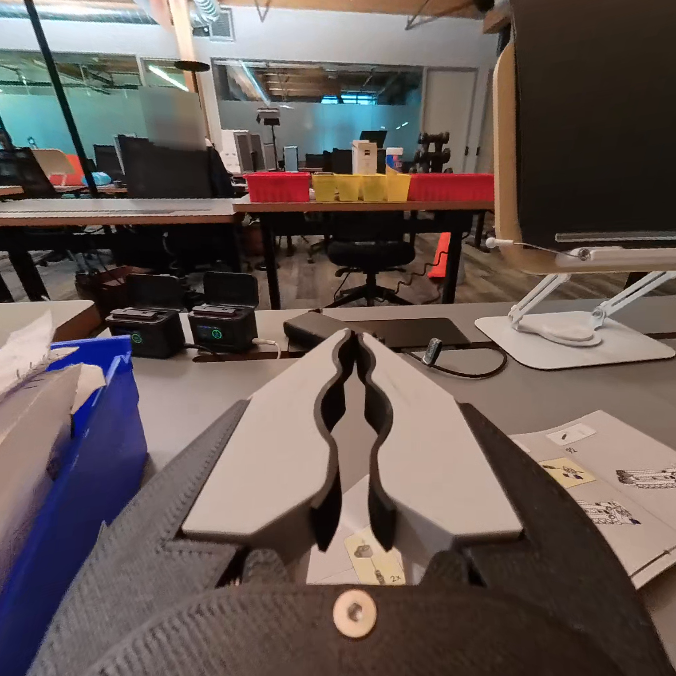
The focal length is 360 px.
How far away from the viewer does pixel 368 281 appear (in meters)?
2.270

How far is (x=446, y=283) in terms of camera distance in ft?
6.937

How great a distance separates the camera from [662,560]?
0.616ft

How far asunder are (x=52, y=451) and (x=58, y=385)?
30mm

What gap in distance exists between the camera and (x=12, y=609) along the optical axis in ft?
0.352

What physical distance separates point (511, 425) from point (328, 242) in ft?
7.032

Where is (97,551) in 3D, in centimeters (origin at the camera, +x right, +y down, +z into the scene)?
(-4.1, 3.7, 6.2)

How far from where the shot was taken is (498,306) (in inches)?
24.31

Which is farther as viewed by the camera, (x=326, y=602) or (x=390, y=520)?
(x=390, y=520)

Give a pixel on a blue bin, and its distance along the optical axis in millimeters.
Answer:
(87, 474), 177 millimeters

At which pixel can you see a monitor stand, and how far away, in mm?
(581, 341), 466 mm

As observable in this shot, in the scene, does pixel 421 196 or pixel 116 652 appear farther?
pixel 421 196

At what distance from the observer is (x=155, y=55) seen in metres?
5.565

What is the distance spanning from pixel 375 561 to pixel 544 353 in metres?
0.368

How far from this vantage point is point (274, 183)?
1.591 metres

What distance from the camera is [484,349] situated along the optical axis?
0.472 metres

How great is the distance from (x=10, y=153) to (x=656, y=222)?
419.5 cm

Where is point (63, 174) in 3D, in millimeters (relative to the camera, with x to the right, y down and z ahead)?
(-2447, -1464, 3594)

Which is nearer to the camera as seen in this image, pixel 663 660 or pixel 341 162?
pixel 663 660
